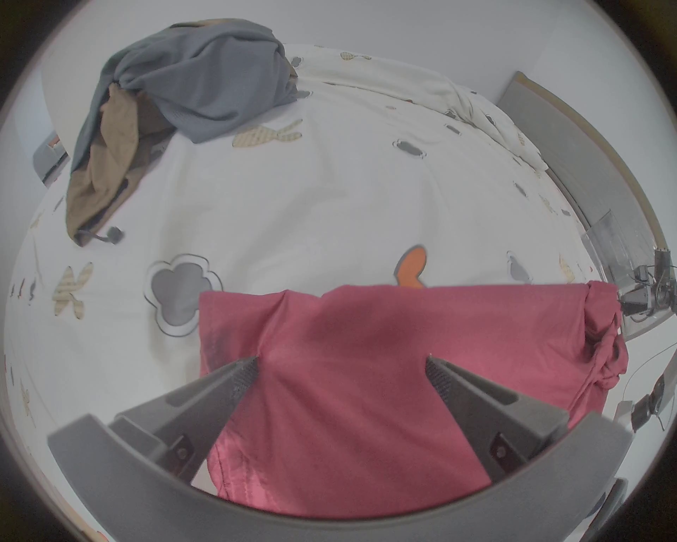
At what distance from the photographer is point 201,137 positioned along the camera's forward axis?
0.144 metres

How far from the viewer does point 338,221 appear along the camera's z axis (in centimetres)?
12.3

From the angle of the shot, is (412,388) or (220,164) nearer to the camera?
(412,388)

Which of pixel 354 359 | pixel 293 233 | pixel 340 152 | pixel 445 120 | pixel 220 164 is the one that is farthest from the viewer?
pixel 445 120

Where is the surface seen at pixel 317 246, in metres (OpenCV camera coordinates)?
(-0.013, -0.016, 0.112)

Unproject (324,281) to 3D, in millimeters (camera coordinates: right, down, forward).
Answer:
(-8, 5, 103)

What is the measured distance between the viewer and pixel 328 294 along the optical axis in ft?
0.321

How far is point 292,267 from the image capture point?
0.103 meters

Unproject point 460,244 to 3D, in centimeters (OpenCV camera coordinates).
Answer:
(10.4, -2.3, 13.7)

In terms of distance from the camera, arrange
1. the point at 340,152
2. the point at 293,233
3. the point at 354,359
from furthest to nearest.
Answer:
the point at 340,152 > the point at 293,233 > the point at 354,359

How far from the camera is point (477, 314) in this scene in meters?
0.102

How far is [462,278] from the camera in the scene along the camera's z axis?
12.2cm

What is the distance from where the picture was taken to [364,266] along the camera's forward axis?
11.2 centimetres

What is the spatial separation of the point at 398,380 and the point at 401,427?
24 millimetres

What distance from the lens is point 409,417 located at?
7.1 centimetres

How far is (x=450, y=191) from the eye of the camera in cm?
17.0

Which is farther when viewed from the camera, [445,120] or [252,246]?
[445,120]

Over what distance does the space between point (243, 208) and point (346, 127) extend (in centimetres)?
17.7

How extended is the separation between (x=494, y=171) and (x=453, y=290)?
1.051ft

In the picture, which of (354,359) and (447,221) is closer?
(354,359)

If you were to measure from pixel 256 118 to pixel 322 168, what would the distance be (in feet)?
0.475

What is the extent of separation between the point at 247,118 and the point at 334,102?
16.0 centimetres

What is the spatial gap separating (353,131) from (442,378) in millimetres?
256
